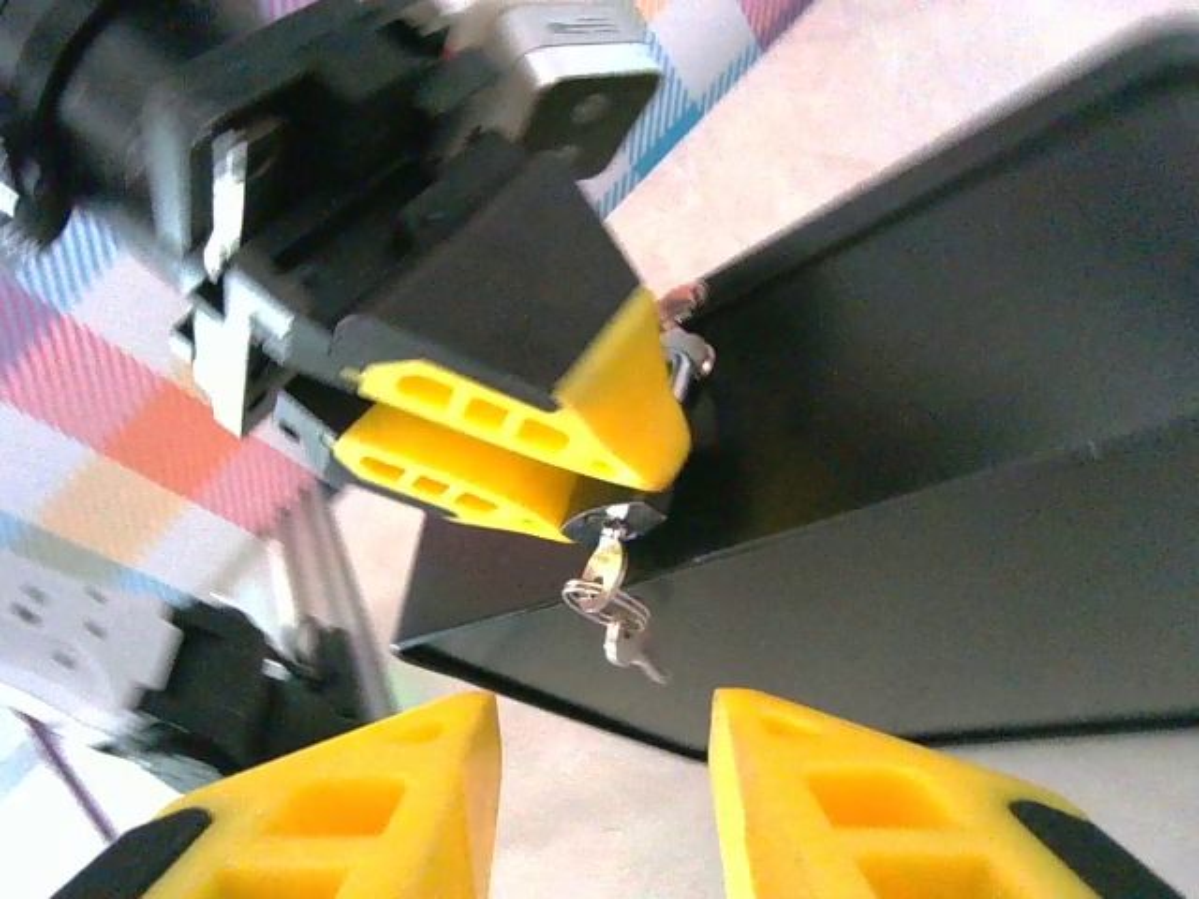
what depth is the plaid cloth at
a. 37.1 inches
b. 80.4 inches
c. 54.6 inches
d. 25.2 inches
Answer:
d
